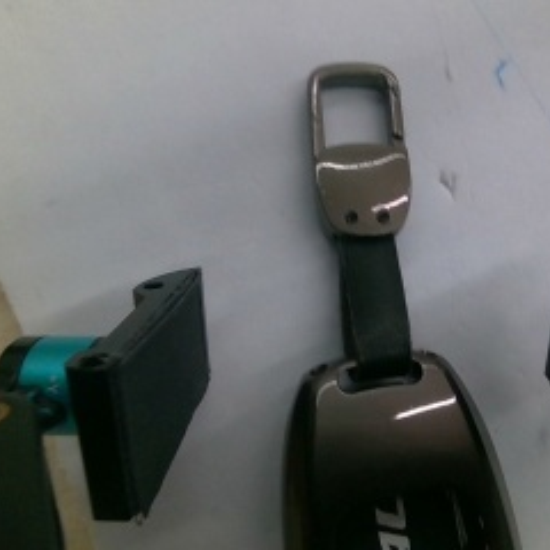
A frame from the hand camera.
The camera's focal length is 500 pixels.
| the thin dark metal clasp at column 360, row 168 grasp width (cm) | 2.0 |
